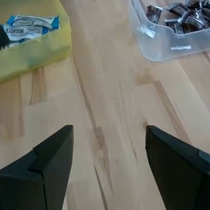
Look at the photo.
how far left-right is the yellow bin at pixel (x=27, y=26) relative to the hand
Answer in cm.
Roughly 13.3 cm left.
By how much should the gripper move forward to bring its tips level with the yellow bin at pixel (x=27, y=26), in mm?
268 mm ahead.
